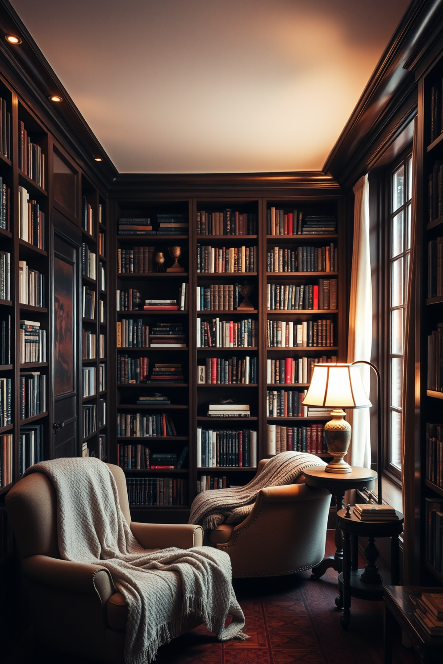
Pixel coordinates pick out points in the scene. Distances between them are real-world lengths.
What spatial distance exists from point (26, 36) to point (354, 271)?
8.31 ft

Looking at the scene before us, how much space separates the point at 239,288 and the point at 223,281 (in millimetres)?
250

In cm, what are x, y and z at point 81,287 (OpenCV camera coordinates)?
(-96, -30, 362)

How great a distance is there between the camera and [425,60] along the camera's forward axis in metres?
2.35

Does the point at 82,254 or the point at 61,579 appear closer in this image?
the point at 61,579

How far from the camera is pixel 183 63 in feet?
8.64

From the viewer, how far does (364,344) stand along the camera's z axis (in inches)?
148

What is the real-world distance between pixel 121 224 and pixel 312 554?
2984 millimetres

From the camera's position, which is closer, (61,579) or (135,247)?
(61,579)

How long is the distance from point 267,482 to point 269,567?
0.52 metres

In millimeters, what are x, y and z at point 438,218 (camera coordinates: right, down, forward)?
(918, -481, 2240)

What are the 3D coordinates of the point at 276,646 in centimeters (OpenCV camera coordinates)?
(26, 152, 255)

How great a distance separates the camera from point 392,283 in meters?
3.72

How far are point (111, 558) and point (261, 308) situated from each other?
245cm

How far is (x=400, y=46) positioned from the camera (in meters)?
2.39

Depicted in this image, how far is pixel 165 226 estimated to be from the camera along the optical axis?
4.51 meters

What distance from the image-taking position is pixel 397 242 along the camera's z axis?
11.9 ft

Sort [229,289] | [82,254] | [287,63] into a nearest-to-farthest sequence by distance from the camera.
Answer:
[287,63], [82,254], [229,289]

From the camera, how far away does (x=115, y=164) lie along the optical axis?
4.18m

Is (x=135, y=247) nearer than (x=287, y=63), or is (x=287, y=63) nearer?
(x=287, y=63)

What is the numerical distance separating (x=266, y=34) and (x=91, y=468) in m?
2.26

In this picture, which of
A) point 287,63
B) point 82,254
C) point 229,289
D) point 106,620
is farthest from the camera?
point 229,289

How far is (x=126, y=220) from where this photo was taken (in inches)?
179
